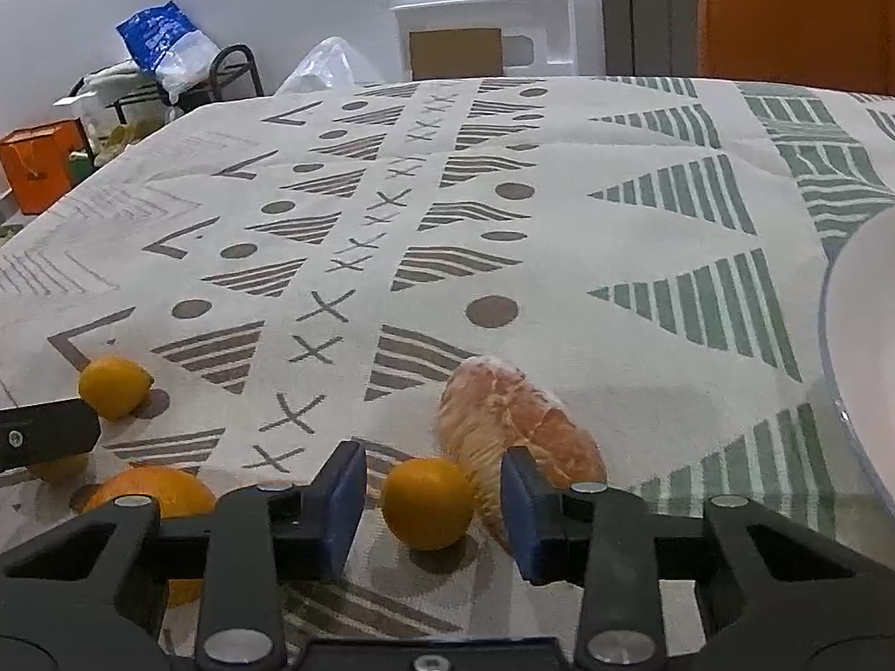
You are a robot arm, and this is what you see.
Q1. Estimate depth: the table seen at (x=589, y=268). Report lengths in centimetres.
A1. About 24.9 cm from the camera.

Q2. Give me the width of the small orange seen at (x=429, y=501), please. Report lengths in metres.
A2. About 0.025 m, judging by the image.

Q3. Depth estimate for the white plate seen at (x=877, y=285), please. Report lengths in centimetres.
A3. 17.9 cm or so.

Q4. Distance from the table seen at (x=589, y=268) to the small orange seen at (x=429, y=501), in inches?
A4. roughly 4.9 in

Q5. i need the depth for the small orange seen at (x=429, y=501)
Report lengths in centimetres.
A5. Looks like 16.1 cm.

